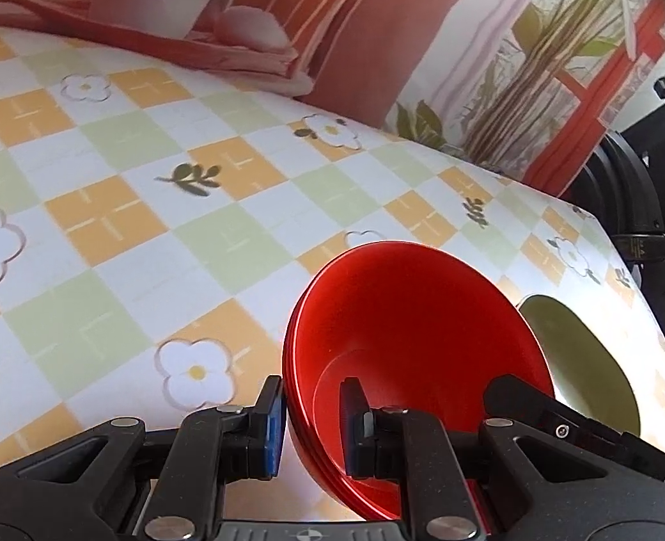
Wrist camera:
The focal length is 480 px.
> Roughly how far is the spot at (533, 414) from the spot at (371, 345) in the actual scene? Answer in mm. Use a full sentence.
A string stretched from the spot at (533, 414) to the spot at (371, 345) would measure 76 millimetres.
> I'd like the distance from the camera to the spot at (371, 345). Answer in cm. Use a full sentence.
The distance from the camera to the spot at (371, 345) is 21 centimetres.
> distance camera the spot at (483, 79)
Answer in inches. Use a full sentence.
The distance from the camera to the spot at (483, 79) is 23 inches.
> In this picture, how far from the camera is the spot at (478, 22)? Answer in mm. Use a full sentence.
In this image, the depth of the spot at (478, 22) is roughly 522 millimetres.
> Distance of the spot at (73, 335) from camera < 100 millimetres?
no
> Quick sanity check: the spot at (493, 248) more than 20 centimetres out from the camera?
yes
